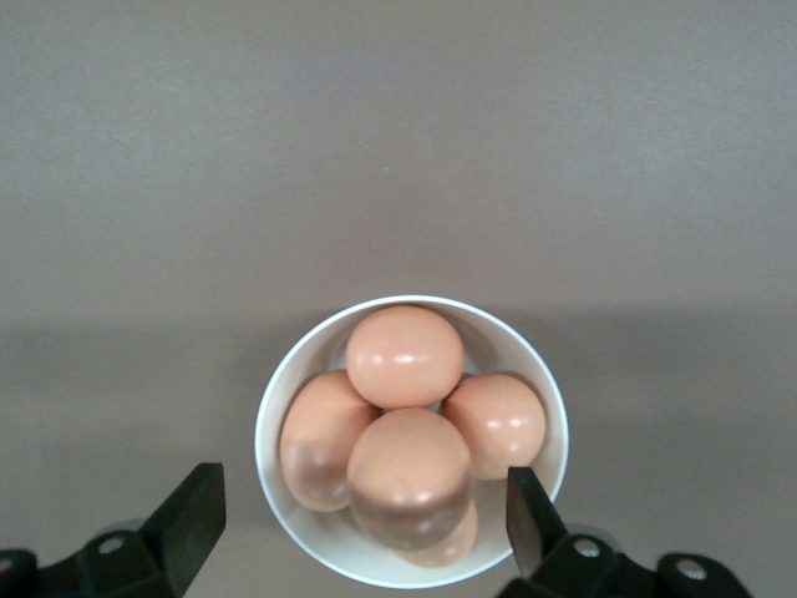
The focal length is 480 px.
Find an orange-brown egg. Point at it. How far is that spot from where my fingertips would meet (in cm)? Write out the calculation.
Where the fingertips would meet: at (369, 476), depth ~ 16.4 cm
Orange-brown egg: at (411, 482), depth ~ 15.5 cm
Forward = object depth - fingertip depth = 15.5 - 16.4 = -0.9 cm
Right of the fingertips ~ 1.4 cm
Down from the fingertips ~ -0.1 cm
Distance = sqrt(forward**2 + right**2 + down**2) = sqrt((-0.9)**2 + 1.4**2 + (-0.1)**2) = 1.7 cm
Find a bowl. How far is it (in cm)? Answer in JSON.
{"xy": [330, 536], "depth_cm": 19.5}
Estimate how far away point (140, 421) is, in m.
0.228
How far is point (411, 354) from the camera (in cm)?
17.7
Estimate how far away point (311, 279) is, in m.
0.220
